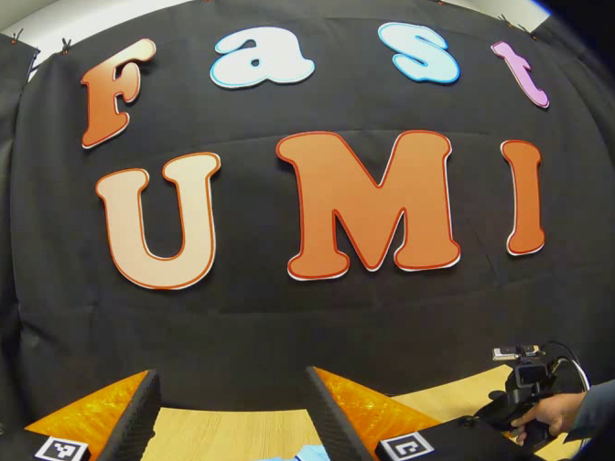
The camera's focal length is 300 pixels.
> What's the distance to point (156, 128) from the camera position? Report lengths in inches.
~24.1 inches
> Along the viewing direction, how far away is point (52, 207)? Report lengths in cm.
~57.5 centimetres
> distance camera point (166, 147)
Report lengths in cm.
~60.2 centimetres
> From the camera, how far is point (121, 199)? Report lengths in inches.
~23.3 inches
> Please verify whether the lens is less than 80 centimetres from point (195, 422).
yes
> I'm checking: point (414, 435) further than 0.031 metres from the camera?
yes
